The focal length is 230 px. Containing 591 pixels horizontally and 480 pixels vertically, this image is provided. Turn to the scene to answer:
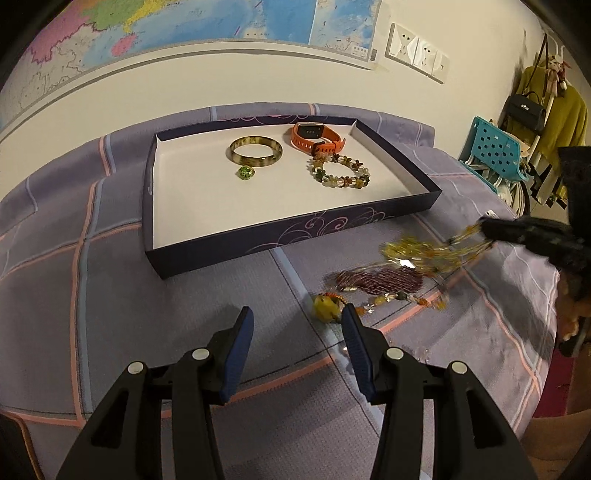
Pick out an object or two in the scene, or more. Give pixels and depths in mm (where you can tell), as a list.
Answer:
- purple checked cloth (110, 295): 119 mm
- dark tray (295, 232): 165 mm
- map wall (221, 22)

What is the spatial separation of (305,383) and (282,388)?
1.3cm

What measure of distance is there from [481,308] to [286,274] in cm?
18.7

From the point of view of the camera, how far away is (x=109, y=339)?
101 millimetres

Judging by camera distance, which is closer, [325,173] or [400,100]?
[325,173]

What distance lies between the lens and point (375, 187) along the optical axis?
0.245m

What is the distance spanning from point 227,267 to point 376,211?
0.442 ft

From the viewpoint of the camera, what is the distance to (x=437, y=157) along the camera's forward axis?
391 millimetres

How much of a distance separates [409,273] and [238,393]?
0.506ft

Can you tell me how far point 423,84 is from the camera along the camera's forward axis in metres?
0.376

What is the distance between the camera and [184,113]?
0.826 feet

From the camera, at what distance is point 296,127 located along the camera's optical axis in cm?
26.4

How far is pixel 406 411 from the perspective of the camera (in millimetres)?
48

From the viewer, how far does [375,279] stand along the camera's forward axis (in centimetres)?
16.0

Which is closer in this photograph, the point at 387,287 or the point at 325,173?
the point at 387,287

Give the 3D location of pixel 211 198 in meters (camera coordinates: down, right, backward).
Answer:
(-0.051, -0.077, -0.190)

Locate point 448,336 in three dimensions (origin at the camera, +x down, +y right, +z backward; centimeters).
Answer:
(6.3, 11.8, -13.8)

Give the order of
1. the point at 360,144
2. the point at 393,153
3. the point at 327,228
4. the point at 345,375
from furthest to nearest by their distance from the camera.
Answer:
the point at 360,144, the point at 393,153, the point at 327,228, the point at 345,375
